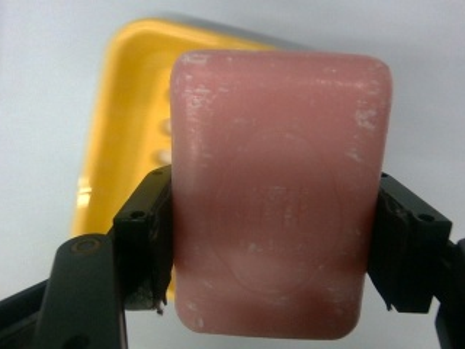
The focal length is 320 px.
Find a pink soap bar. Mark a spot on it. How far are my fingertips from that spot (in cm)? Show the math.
Where the fingertips would meet: pixel (258, 192), depth ~ 11.2 cm
Pink soap bar: pixel (279, 112), depth ~ 6.3 cm
Forward = object depth - fingertip depth = 6.3 - 11.2 = -4.9 cm
Right of the fingertips ~ 0.0 cm
Down from the fingertips ~ -1.9 cm
Total distance = sqrt(forward**2 + right**2 + down**2) = sqrt((-4.9)**2 + 0.0**2 + (-1.9)**2) = 5.3 cm
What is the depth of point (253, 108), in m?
0.062
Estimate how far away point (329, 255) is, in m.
0.071
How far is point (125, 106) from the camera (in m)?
0.163
